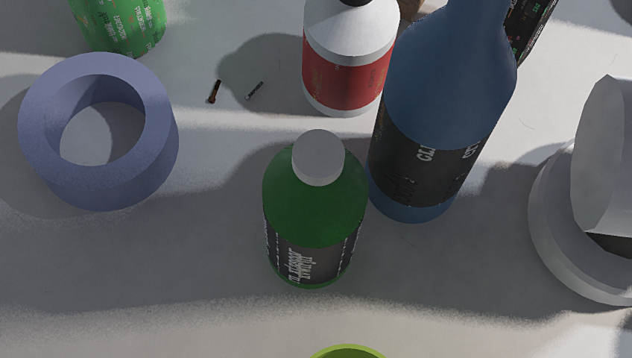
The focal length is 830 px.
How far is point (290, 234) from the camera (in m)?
0.514
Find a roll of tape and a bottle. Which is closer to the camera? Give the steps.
Roll of tape: pixel (80, 93), depth ≈ 65.9 cm
Bottle: pixel (313, 209), depth ≈ 49.5 cm
Comparison: 49.5 < 65.9
Answer: bottle
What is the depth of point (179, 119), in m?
0.681
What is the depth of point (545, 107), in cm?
69.6
